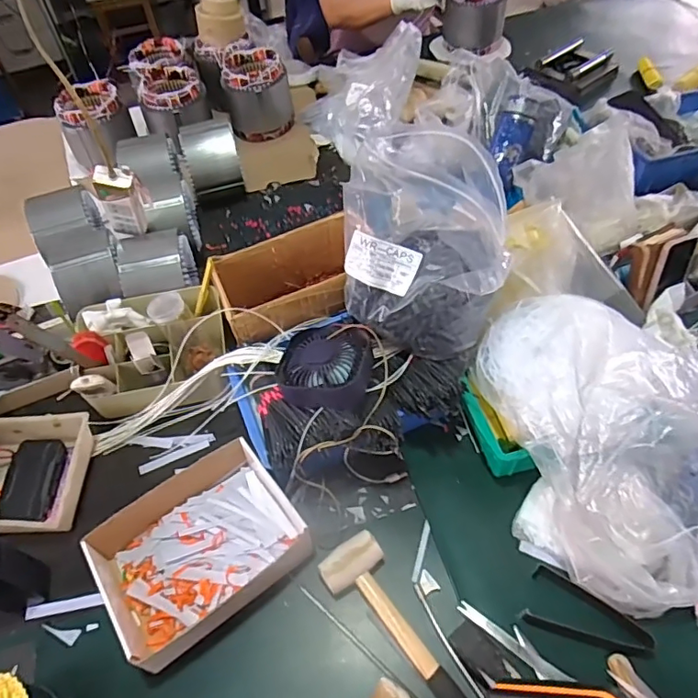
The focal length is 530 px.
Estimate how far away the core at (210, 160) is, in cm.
114.1
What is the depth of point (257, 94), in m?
1.208
